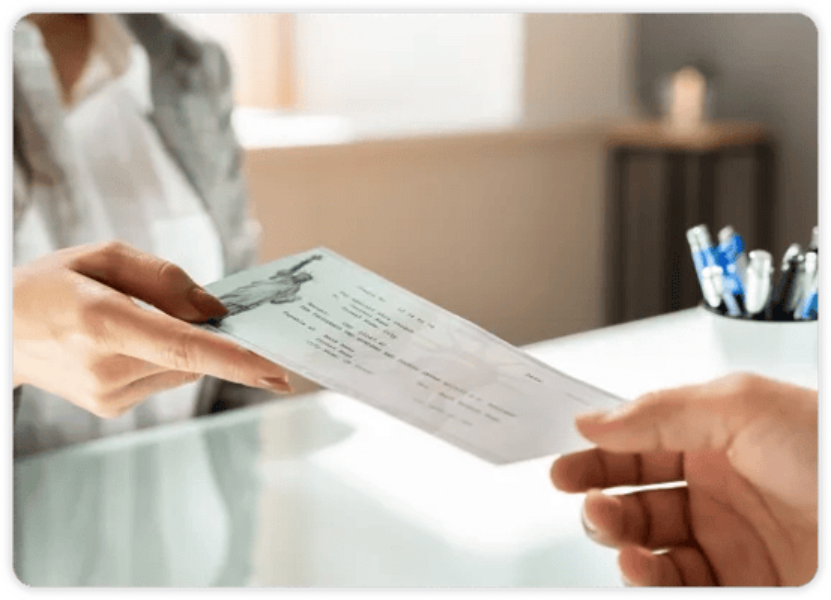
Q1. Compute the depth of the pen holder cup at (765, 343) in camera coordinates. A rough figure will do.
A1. 104 cm or so.

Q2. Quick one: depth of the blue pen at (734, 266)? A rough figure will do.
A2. Around 110 cm.

